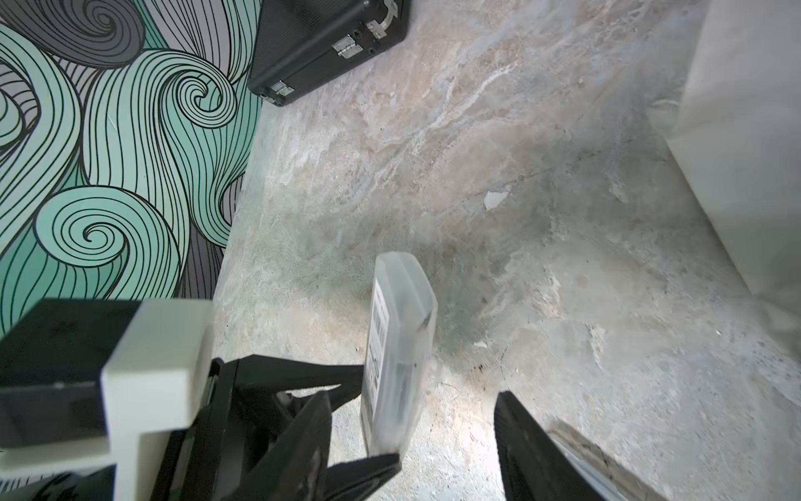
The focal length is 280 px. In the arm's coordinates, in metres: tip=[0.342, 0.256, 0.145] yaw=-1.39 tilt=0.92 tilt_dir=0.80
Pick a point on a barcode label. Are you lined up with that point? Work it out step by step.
Barcode label: at (371, 369)
Spot straight below the gripper: (524, 363)
Error right in the image ≈ -0.045 m
Error up in the image ≈ 0.004 m
Image right, in the arm's axes = (cos(yaw), sin(yaw)) = (cos(-1.39), sin(-1.39)) = (0.180, -0.984)
Image up, in the arm's axes = (-sin(yaw), cos(yaw)) = (0.984, 0.180)
Move = error right × image right + error up × image up = -0.045 × (0.180, -0.984) + 0.004 × (0.984, 0.180) = (-0.004, 0.045) m
Goal = tip + move = (0.342, 0.256) + (-0.004, 0.045) = (0.338, 0.301) m
Length of the move = √((-0.004)² + 0.045²) = 0.045 m
Lined up (within 0.02 m)? 0.045 ≥ 0.02, so no
